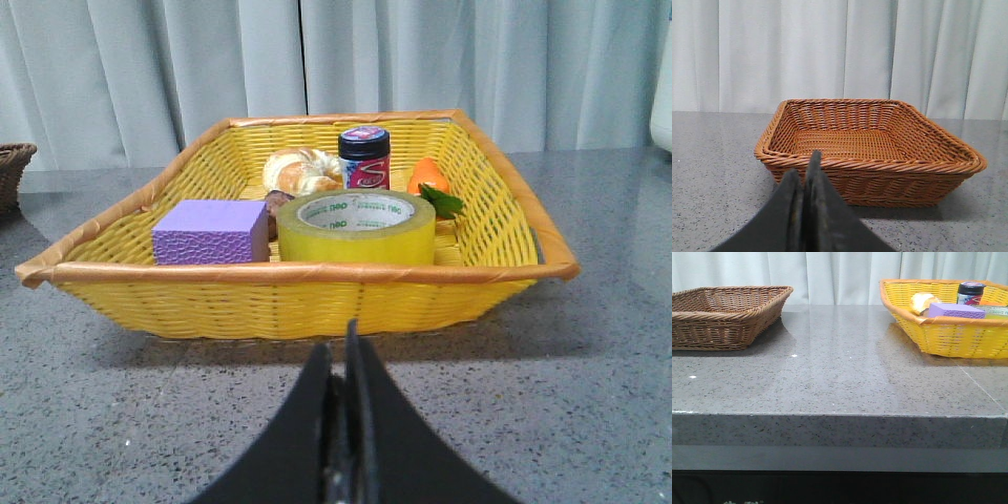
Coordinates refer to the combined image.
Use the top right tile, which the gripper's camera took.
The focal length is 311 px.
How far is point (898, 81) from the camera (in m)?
0.769
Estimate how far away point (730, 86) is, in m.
0.790
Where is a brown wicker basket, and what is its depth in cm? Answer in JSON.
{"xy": [871, 164], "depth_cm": 30.2}
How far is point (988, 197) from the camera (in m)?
0.384
